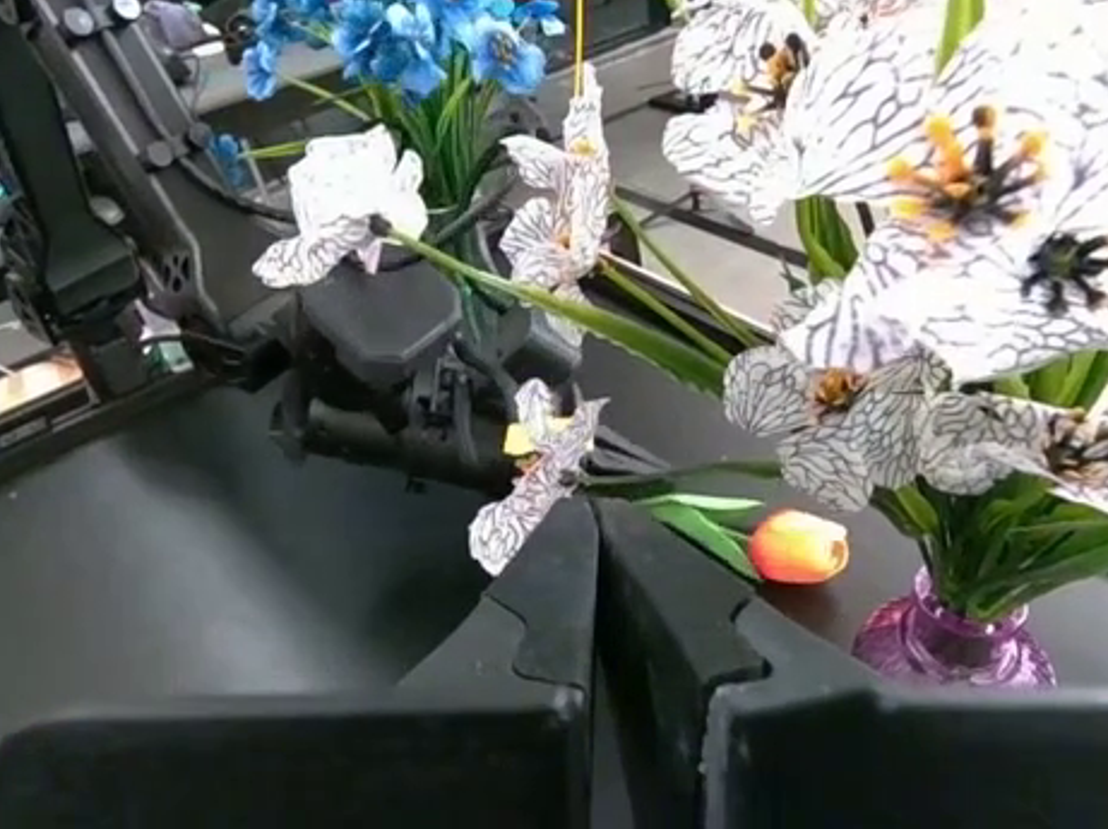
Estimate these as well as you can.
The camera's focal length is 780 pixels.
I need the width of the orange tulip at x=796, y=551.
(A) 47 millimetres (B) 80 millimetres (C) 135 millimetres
(A)
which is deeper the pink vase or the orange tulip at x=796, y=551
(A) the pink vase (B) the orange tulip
(B)
